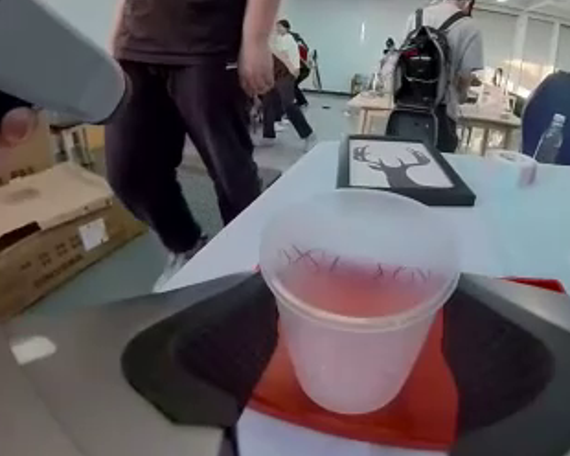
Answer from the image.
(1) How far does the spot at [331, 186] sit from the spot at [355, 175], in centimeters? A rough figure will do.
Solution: About 3 centimeters apart.
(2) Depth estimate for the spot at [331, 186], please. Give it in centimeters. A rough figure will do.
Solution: Looks like 31 centimeters.
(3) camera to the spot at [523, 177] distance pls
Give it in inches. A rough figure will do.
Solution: Approximately 11 inches.
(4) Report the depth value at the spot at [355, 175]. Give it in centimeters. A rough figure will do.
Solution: It's roughly 30 centimeters from the lens.
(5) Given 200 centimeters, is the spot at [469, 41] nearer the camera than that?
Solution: Yes.
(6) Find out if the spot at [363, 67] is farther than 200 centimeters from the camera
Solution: Yes.
